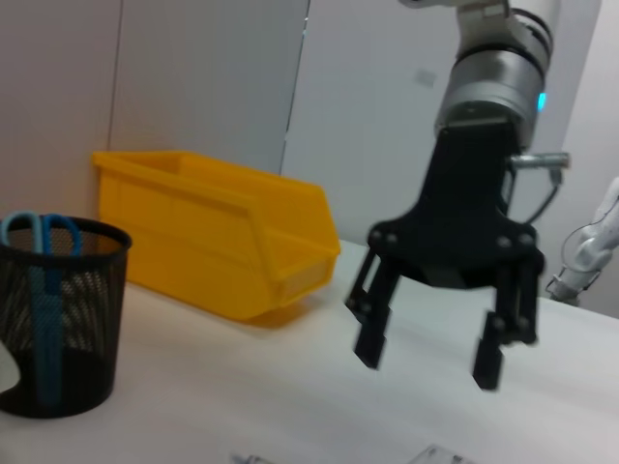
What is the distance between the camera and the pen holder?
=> The pen holder has a depth from the camera of 34.1 cm.
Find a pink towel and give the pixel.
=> I don't see the pink towel anywhere in the frame.
